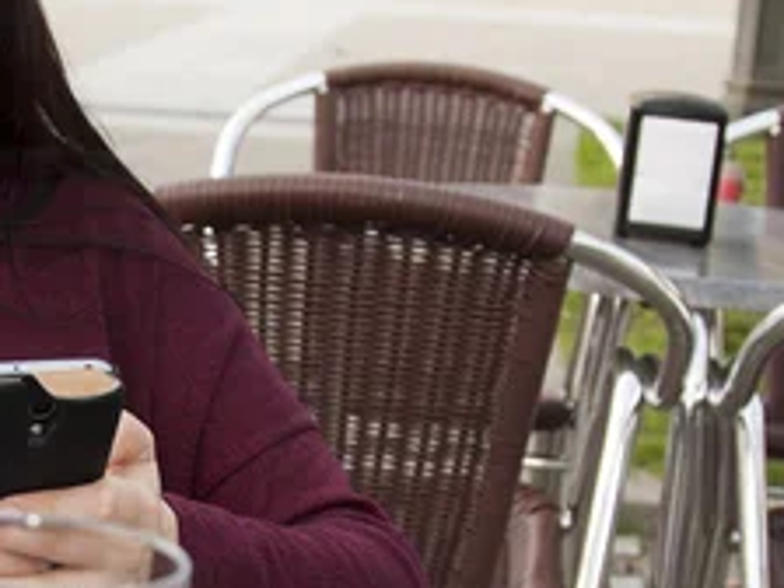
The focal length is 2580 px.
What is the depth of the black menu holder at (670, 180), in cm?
362.1
